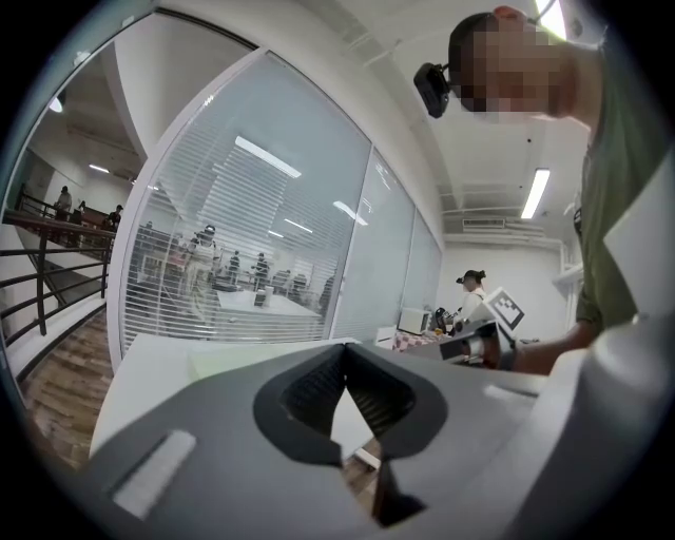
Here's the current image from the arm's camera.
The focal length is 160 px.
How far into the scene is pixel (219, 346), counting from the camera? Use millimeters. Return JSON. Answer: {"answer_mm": 495}
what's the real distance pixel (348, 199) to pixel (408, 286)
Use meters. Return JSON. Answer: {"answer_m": 1.184}
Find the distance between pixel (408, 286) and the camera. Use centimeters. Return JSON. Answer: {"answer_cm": 163.6}
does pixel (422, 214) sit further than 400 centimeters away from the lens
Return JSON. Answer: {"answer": false}
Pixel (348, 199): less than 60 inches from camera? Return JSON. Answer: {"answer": true}
